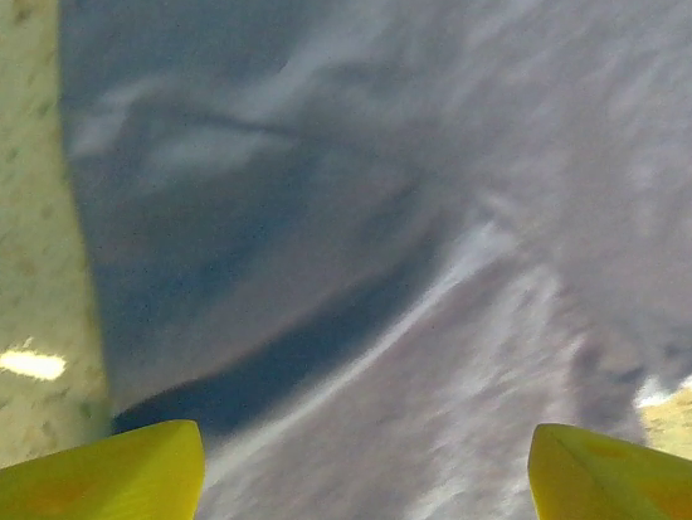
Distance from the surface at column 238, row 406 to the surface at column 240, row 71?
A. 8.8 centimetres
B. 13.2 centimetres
A
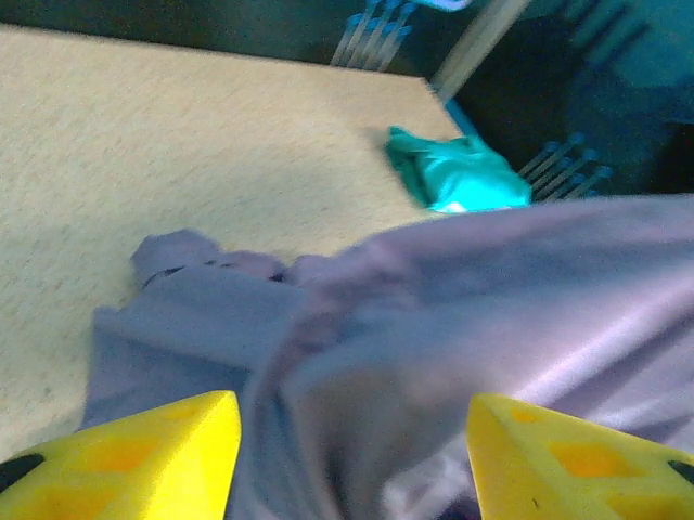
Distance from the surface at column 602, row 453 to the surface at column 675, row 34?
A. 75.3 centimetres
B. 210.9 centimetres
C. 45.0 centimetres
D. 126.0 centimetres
A
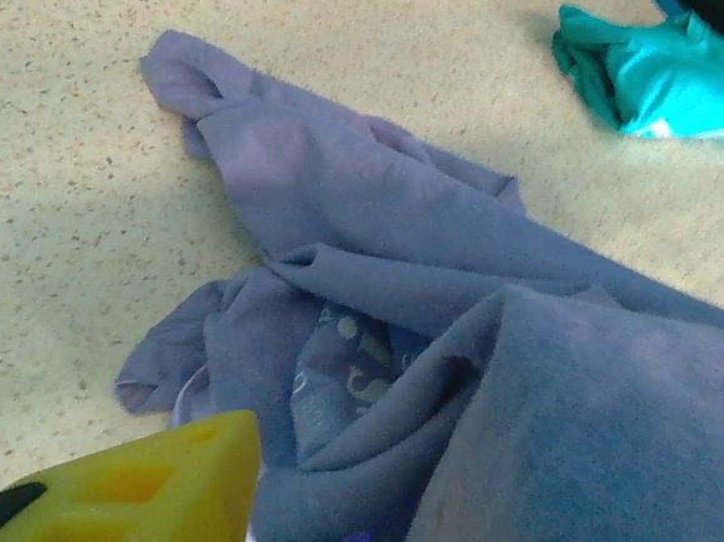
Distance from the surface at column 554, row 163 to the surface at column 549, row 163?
0.6 centimetres
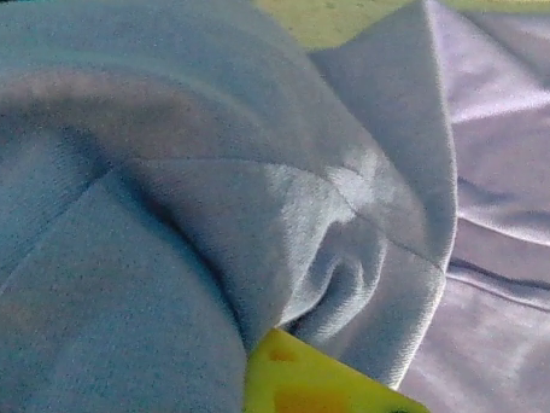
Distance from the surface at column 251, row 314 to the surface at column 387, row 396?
2.3 centimetres
